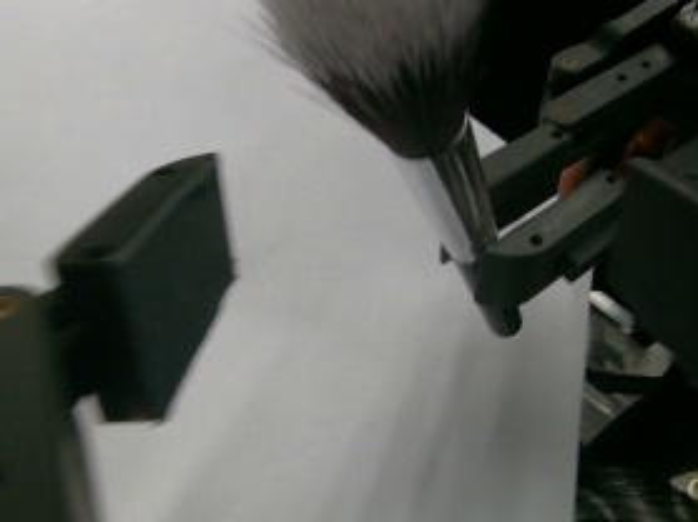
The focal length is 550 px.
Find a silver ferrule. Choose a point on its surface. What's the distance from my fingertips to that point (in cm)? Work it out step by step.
Where the fingertips would meet: pixel (416, 217), depth: about 10.8 cm
Silver ferrule: pixel (445, 176), depth: about 9.0 cm
Ahead = object depth - fingertip depth = 9.0 - 10.8 = -1.8 cm
Right of the fingertips: about 0.4 cm
Down from the fingertips: about -0.6 cm
Total distance = sqrt(ahead^2 + right^2 + down^2) = sqrt((-1.8)^2 + 0.4^2 + (-0.6)^2) = 1.9 cm
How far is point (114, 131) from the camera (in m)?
0.262
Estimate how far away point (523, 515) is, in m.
0.243
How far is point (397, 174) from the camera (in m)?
0.376
